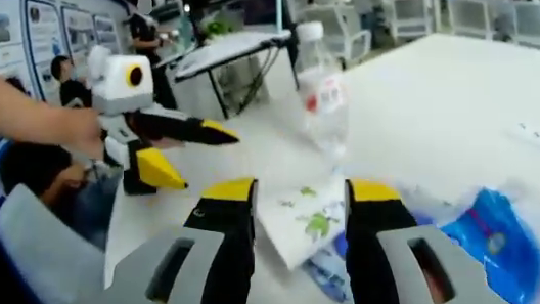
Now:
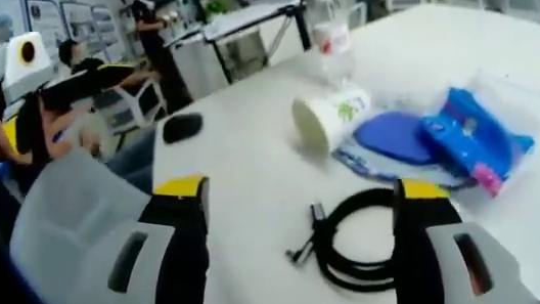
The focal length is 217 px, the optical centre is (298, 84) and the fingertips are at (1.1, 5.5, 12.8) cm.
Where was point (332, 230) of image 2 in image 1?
out of view
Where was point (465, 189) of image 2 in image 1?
out of view
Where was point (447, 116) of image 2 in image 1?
[468, 225]
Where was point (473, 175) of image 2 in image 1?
out of view
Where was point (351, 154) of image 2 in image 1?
[325, 268]
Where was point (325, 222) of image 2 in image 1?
out of view
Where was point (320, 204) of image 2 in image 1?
out of view
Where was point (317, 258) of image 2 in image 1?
out of view
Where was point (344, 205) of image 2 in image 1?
out of view
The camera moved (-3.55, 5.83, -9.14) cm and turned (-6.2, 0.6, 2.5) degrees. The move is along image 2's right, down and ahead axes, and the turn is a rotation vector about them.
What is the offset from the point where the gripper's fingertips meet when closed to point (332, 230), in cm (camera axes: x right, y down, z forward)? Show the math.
Match in image 1: out of view, so can't triangulate
Depth ≈ 15.8 cm
Right of the camera ≈ 3.1 cm
Down from the camera ≈ 12.8 cm
Offset = (right, down, depth) - fingertips = (3.1, 12.8, 15.8) - (1.1, 5.5, 12.8) = (2.0, 7.3, 3.0) cm
Between the fingers? no
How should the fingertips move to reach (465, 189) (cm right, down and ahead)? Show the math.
Match in image 1: out of view, so can't triangulate
Depth ≈ 15.2 cm
Right of the camera ≈ 17.1 cm
Down from the camera ≈ 10.7 cm
Offset = (right, down, depth) - fingertips = (17.1, 10.7, 15.2) - (1.1, 5.5, 12.8) = (16.0, 5.2, 2.4) cm
Between the fingers? no
